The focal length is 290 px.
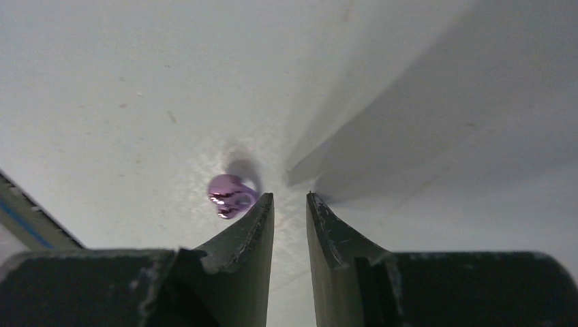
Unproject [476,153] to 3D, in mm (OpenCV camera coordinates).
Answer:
(69, -4, 109)

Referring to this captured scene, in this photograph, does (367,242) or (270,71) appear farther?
(270,71)

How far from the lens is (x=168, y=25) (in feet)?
0.44

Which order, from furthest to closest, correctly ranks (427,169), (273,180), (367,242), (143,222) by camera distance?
(143,222) → (273,180) → (427,169) → (367,242)

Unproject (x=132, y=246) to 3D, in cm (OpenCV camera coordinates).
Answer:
(-14.4, 7.5, 26.4)

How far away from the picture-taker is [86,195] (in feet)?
0.82

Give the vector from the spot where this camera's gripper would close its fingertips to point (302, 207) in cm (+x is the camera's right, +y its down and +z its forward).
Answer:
(0.7, 0.6, 0.7)

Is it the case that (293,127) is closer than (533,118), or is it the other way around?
(533,118)

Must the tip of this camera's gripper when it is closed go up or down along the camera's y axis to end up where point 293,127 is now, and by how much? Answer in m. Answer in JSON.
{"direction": "up", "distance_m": 0.034}

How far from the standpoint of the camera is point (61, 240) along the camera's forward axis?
12.69 inches

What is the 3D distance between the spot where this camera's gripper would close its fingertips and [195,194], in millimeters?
73

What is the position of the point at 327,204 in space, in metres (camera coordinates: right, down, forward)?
(0.018, 0.020, 0.149)

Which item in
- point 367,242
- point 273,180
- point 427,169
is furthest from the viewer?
point 273,180

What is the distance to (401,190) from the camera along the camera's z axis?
128 millimetres

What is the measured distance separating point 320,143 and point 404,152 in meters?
0.04

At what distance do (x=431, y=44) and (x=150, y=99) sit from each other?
0.14m

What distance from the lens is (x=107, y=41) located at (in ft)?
0.51

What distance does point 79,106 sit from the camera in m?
0.19

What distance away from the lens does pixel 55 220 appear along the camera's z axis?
307 mm

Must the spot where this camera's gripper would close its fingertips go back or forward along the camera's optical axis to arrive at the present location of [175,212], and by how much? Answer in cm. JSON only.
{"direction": "forward", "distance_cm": 5.9}

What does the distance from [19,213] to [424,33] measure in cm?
44.1

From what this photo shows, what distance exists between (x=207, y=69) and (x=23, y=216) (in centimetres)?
34.8

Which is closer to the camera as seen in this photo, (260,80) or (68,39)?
(260,80)

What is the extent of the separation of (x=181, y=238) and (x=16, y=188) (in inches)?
8.88

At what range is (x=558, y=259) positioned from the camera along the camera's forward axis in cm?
11.5

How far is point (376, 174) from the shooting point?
0.13 metres

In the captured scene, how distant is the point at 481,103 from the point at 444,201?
0.142ft
